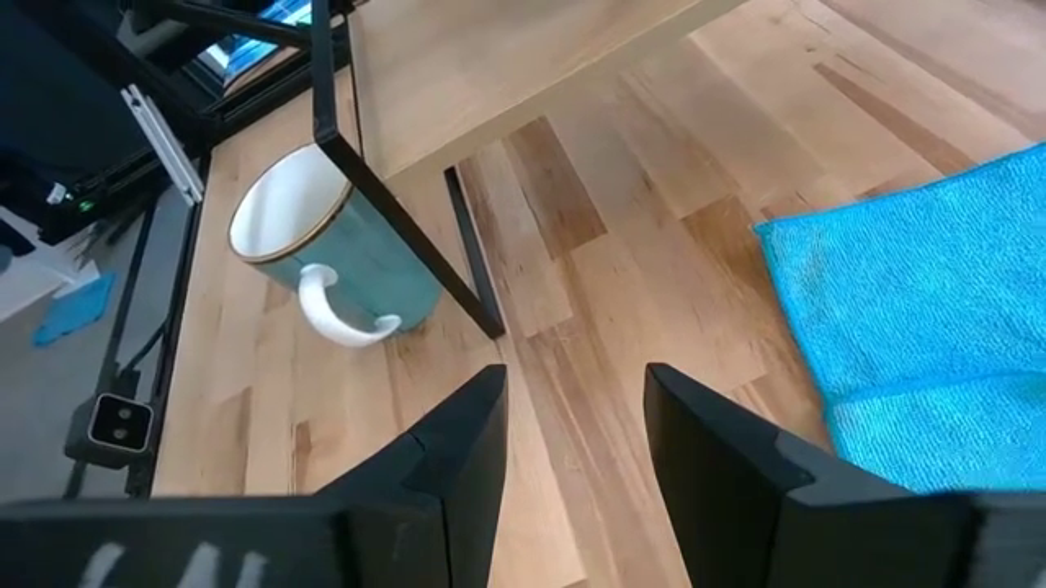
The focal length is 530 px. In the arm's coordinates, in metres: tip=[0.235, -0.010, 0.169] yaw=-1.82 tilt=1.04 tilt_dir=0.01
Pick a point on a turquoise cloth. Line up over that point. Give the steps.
Turquoise cloth: pixel (909, 270)
Going straight down, the gripper lands at: (711, 547)
Error right in the picture ≈ 0.122 m
Error up in the picture ≈ 0.119 m
Picture right, in the arm's axes = (cos(yaw), sin(yaw)) = (cos(-1.82), sin(-1.82)) = (-0.247, -0.969)
Picture up, in the arm's axes = (-sin(yaw), cos(yaw)) = (0.969, -0.247)
Move = error right × picture right + error up × picture up = 0.122 × (-0.247, -0.969) + 0.119 × (0.969, -0.247) = (0.085, -0.148) m
New position = tip + move = (0.235, -0.010) + (0.085, -0.148) = (0.320, -0.158) m
Distance to move = √(0.085² + (-0.148)²) = 0.171 m
Lined up before the move (within 0.02 m)? 0.171 ≥ 0.02, so no
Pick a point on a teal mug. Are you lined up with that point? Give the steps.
Teal mug: pixel (311, 234)
Going straight down, the gripper lands at: (711, 547)
Error right in the picture ≈ -0.171 m
Error up in the picture ≈ 0.153 m
Picture right, in the arm's axes = (cos(yaw), sin(yaw)) = (cos(-1.82), sin(-1.82)) = (-0.247, -0.969)
Picture up, in the arm's axes = (-sin(yaw), cos(yaw)) = (0.969, -0.247)
Move = error right × picture right + error up × picture up = -0.171 × (-0.247, -0.969) + 0.153 × (0.969, -0.247) = (0.190, 0.128) m
New position = tip + move = (0.235, -0.010) + (0.190, 0.128) = (0.425, 0.118) m
Distance to move = √(0.190² + 0.128²) = 0.229 m
Lined up (within 0.02 m)? 0.229 ≥ 0.02, so no
